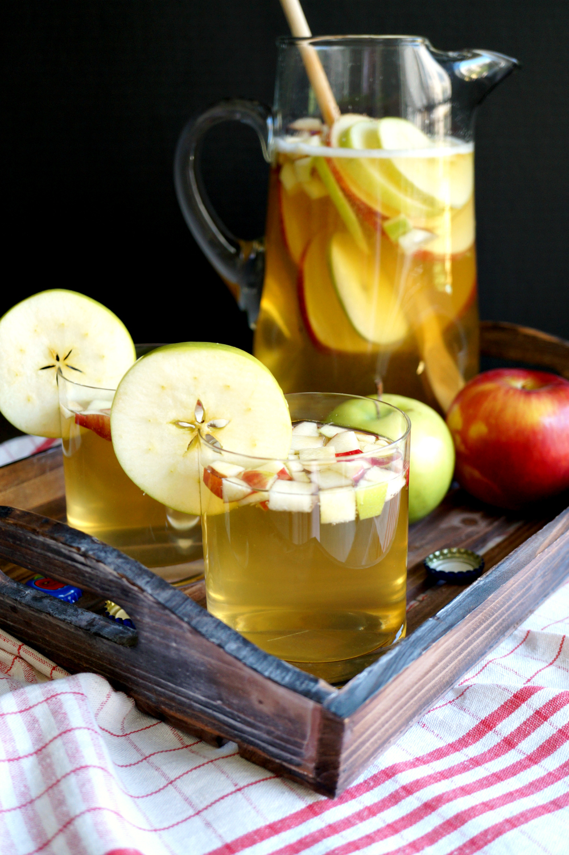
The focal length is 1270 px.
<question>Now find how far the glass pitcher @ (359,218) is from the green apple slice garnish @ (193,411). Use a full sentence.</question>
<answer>The real-world distance between the green apple slice garnish @ (193,411) and the glass pitcher @ (359,218) is approximately 18.9 centimetres.</answer>
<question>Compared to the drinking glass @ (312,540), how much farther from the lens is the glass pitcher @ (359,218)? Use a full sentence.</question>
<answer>Relative to the camera, the glass pitcher @ (359,218) is deeper than the drinking glass @ (312,540) by 16.3 centimetres.</answer>
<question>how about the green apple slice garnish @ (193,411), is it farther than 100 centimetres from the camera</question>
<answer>no</answer>
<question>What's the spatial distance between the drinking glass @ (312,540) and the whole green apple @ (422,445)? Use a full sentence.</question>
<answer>The 3D distance between the drinking glass @ (312,540) and the whole green apple @ (422,445) comes to 16.5 centimetres.</answer>
